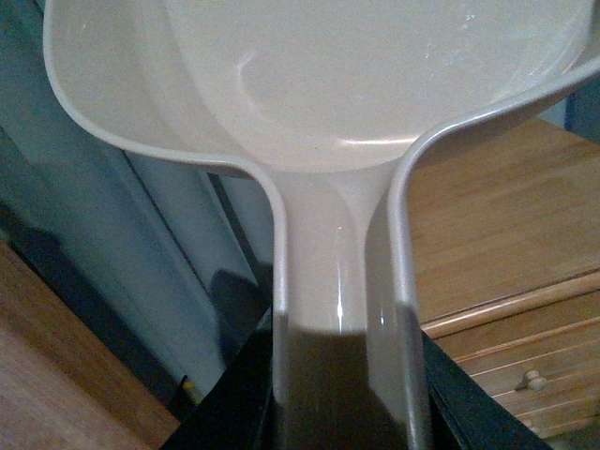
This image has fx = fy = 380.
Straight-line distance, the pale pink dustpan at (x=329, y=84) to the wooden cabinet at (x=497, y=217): 44.4 centimeters.
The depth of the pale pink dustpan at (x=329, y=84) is 17.1 centimeters.
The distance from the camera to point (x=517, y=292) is 41.5 centimeters.
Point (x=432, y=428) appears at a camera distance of 6.7 centimeters.
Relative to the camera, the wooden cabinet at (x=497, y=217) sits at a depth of 52.4 centimeters.
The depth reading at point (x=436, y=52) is 15.9 centimeters.
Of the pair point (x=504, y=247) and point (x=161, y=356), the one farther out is point (x=161, y=356).
